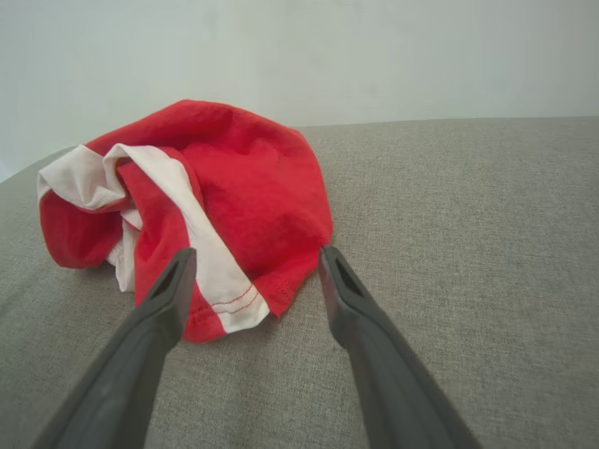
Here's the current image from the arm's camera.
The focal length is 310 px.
What is the depth value of the surface at (37, 240)? Answer: 268mm
What is the depth value of the surface at (40, 15)? Answer: 563mm
What is the depth value of the surface at (32, 407)? Answer: 153mm
What is the depth value of the surface at (370, 345)? Answer: 73mm
What is the depth value of the surface at (82, 162)? Answer: 152mm
What is the depth value of the surface at (254, 19)? Answer: 493mm
